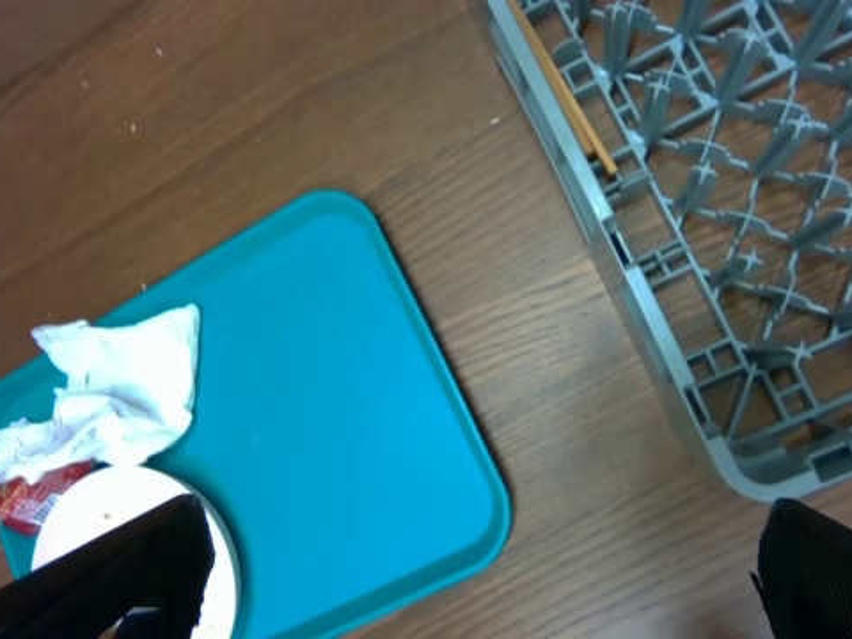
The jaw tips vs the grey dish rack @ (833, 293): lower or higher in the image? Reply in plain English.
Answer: The jaw tips are lower in the image.
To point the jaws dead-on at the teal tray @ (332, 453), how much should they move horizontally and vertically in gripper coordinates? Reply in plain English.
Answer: Move 116 mm left and 205 mm down.
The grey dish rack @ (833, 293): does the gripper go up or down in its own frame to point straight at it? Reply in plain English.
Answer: It's down.
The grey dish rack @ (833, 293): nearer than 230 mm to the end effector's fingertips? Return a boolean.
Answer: False
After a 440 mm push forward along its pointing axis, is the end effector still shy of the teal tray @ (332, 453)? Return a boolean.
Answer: False
